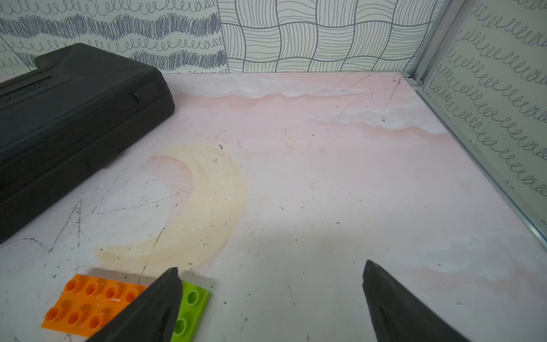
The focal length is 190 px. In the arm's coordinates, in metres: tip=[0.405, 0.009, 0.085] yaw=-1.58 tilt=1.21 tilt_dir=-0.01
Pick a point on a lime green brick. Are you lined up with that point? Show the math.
Lime green brick: at (196, 296)
Spot straight below the gripper: (271, 305)
Error right in the image ≈ -0.055 m
Error up in the image ≈ 0.002 m
Image right, in the arm's axes = (cos(yaw), sin(yaw)) = (cos(-1.58), sin(-1.58)) = (-0.009, -1.000)
Image up, in the arm's axes = (-sin(yaw), cos(yaw)) = (1.000, -0.009)
Move = error right × image right + error up × image up = -0.055 × (-0.009, -1.000) + 0.002 × (1.000, -0.009) = (0.002, 0.055) m
New position = tip + move = (0.405, 0.009) + (0.002, 0.055) = (0.407, 0.064) m
Length of the move = √(0.002² + 0.055²) = 0.055 m
Lined up (within 0.02 m)? 0.055 ≥ 0.02, so no
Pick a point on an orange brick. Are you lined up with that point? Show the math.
Orange brick: at (94, 298)
Spot straight below the gripper: (271, 305)
Error right in the image ≈ -0.130 m
Error up in the image ≈ 0.001 m
Image right, in the arm's axes = (cos(yaw), sin(yaw)) = (cos(-1.58), sin(-1.58)) = (-0.009, -1.000)
Image up, in the arm's axes = (-sin(yaw), cos(yaw)) = (1.000, -0.009)
Move = error right × image right + error up × image up = -0.130 × (-0.009, -1.000) + 0.001 × (1.000, -0.009) = (0.002, 0.130) m
New position = tip + move = (0.405, 0.009) + (0.002, 0.130) = (0.407, 0.139) m
Length of the move = √(0.002² + 0.130²) = 0.130 m
Lined up (within 0.02 m)? 0.130 ≥ 0.02, so no
